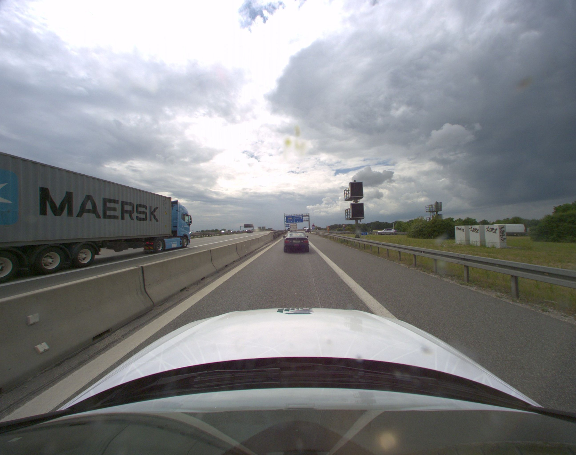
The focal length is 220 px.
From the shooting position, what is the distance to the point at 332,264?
359 inches

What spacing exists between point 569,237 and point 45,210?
121ft

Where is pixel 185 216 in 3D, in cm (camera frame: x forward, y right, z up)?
(1829, -907, 82)

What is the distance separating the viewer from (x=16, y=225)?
22.6ft

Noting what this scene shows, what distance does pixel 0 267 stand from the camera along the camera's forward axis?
6.55 meters

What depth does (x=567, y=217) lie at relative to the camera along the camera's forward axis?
21.0 metres

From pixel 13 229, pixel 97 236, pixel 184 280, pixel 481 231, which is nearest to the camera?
pixel 184 280

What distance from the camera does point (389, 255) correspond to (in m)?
11.7

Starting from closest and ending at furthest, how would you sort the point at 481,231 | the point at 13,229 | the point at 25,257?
the point at 13,229, the point at 25,257, the point at 481,231

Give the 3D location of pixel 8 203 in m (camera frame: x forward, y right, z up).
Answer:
(6.65, -8.76, 0.70)

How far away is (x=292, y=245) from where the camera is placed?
1275 cm

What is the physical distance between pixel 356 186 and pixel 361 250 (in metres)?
10.1

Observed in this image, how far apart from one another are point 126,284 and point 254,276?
3749 millimetres

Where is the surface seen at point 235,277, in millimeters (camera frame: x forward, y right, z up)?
(6961, -1810, -1623)

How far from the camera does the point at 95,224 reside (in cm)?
976

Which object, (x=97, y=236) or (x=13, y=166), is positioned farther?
(x=97, y=236)

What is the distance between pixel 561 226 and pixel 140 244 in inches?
1423

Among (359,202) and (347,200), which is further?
(347,200)

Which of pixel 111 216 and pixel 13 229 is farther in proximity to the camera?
pixel 111 216

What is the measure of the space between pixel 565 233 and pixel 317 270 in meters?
28.4

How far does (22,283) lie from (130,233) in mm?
5842

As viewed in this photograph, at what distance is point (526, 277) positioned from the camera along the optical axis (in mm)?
4429

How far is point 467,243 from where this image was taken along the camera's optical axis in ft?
66.1
